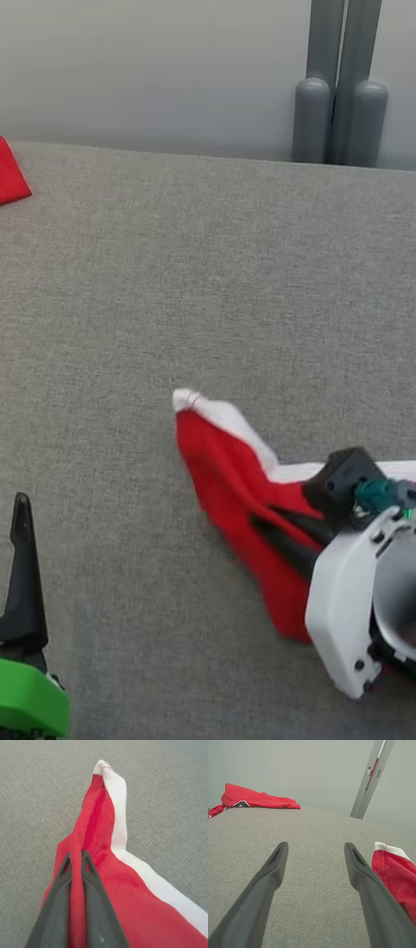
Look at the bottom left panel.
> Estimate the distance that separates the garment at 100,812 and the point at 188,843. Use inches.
4.6 in.
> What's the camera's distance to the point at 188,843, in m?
0.187 m.
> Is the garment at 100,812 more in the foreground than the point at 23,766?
Yes.
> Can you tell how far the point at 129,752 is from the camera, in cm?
28.5 cm.
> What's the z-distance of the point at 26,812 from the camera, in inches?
7.2 in.
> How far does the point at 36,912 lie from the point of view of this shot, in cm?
12.9 cm.
